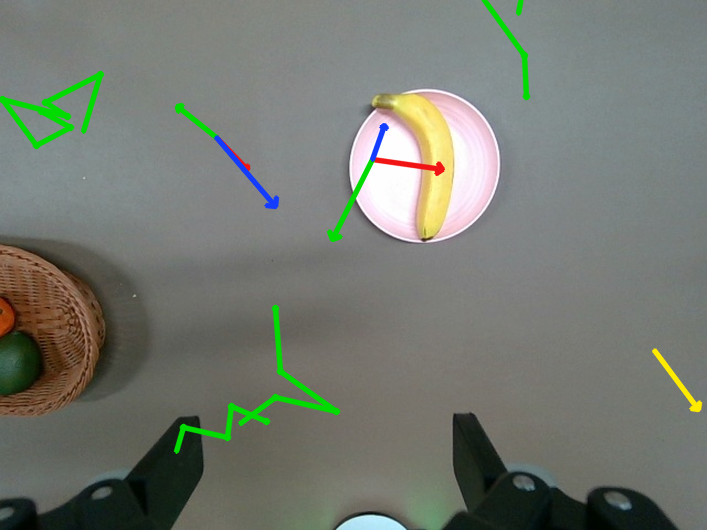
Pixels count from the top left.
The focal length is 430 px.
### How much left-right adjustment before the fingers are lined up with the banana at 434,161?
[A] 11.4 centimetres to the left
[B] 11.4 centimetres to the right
[B]

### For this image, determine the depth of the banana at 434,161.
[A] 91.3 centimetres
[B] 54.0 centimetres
[B]

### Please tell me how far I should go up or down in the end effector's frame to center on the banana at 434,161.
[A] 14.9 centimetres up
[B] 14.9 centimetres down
[A]

